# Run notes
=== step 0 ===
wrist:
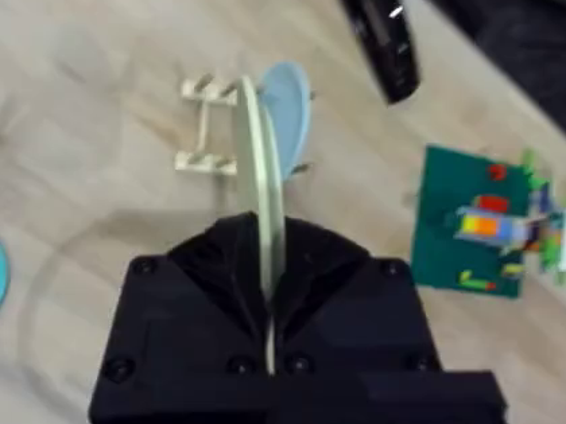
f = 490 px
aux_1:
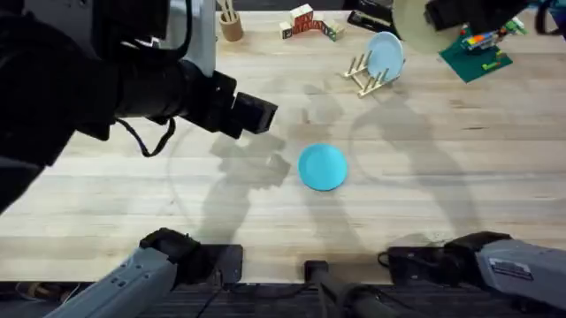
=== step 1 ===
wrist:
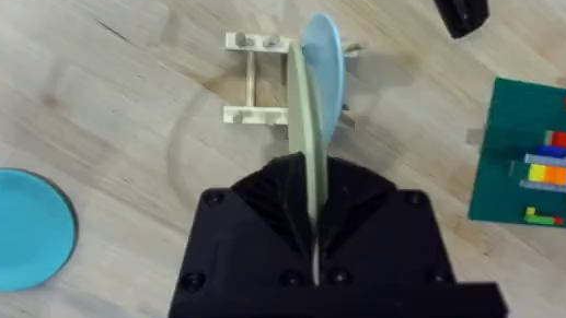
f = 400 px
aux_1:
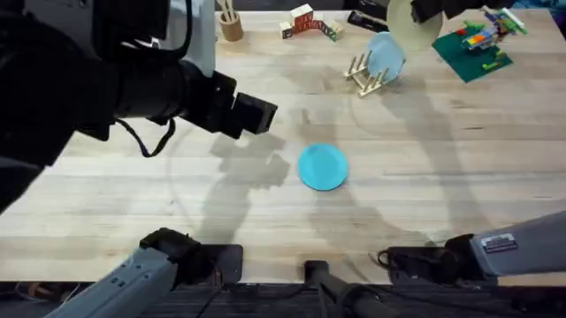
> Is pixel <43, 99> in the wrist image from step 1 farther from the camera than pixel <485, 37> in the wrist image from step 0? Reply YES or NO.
NO
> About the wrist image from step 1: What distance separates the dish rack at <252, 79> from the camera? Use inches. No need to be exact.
15 inches
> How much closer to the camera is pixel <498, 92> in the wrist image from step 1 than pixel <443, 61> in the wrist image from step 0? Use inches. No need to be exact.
6 inches
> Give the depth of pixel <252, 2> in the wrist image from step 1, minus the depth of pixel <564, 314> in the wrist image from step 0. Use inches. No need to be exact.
-11 inches
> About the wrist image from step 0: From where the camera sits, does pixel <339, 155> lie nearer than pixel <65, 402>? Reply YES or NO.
NO
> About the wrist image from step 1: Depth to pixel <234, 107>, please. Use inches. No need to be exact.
15 inches
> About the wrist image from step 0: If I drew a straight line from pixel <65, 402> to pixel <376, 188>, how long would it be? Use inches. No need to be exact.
15 inches
